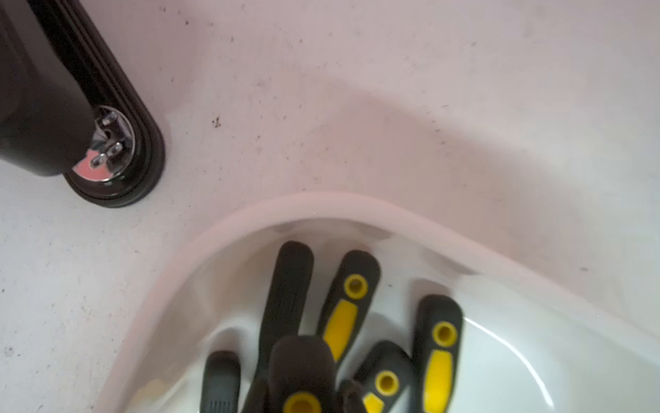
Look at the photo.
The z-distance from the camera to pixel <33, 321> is 5.6 inches.
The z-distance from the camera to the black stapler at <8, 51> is 3.4 inches.
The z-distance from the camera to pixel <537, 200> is 6.1 inches.
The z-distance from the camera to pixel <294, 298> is 5.3 inches.
